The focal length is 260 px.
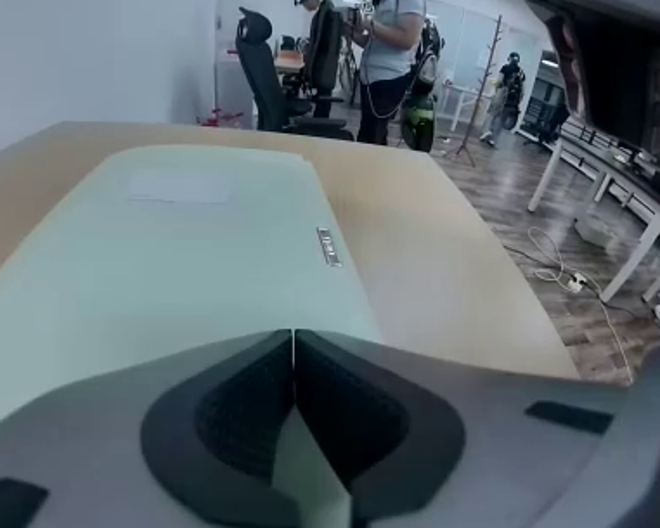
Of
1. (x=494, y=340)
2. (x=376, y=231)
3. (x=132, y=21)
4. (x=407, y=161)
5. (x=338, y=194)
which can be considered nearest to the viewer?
(x=494, y=340)

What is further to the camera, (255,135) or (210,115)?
(210,115)

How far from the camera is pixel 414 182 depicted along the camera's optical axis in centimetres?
43.0

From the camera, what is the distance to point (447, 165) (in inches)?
107.63

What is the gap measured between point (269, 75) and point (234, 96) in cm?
63.1

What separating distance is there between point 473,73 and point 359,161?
6.011 m

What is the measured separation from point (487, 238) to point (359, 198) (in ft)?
0.597

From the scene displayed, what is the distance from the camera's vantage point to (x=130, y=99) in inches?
30.29

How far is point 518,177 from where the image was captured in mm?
2835

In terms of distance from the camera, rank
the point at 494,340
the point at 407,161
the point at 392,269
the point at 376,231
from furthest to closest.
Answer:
the point at 407,161
the point at 376,231
the point at 392,269
the point at 494,340

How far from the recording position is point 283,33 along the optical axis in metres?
3.207

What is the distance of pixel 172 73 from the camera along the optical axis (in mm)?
987

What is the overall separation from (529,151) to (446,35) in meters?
2.715

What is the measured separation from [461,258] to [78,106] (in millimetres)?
1113

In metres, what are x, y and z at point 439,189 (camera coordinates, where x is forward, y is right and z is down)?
(0.423, 0.186, -0.119)

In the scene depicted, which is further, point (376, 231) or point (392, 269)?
point (376, 231)

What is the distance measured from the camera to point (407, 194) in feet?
1.284

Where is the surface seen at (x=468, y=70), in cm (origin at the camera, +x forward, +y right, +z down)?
(421.7, 299.0, -375.2)

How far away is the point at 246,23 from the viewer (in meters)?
0.896

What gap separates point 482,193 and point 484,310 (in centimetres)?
256.8

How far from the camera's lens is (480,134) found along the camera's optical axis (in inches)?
154.58

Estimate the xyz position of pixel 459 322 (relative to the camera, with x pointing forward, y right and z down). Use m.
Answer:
(0.228, 0.113, 0.054)

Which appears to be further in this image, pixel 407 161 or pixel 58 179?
pixel 407 161
